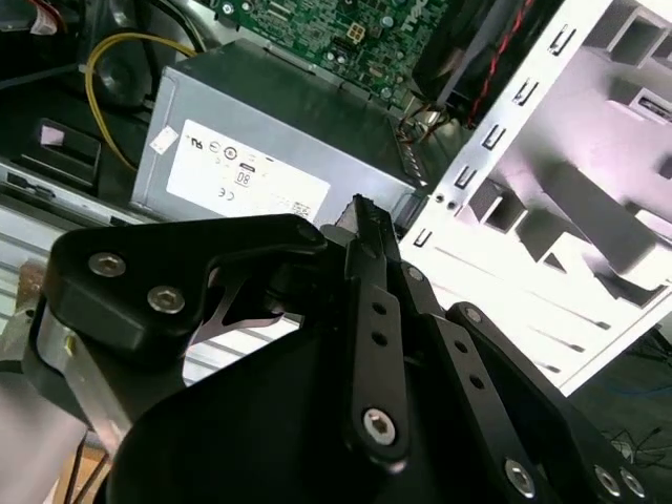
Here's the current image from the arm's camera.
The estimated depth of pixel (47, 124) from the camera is 208 mm.
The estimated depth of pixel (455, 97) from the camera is 192 mm.
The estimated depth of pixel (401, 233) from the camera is 219 mm.
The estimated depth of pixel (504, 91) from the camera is 175 mm.
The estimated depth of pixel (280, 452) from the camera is 62 mm.
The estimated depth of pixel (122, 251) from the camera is 82 mm.
